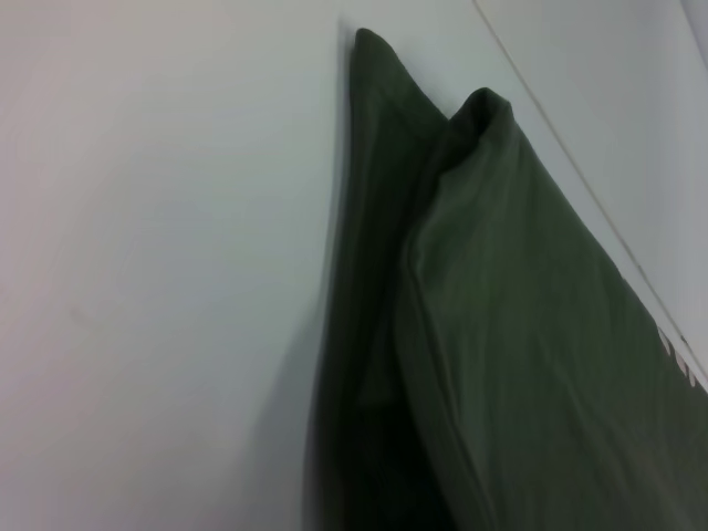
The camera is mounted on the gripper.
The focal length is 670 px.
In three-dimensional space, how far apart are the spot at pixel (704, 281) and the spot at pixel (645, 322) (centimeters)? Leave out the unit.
27.6
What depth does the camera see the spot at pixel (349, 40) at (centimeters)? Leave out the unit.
24.9
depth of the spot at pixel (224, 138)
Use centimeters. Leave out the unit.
18.8
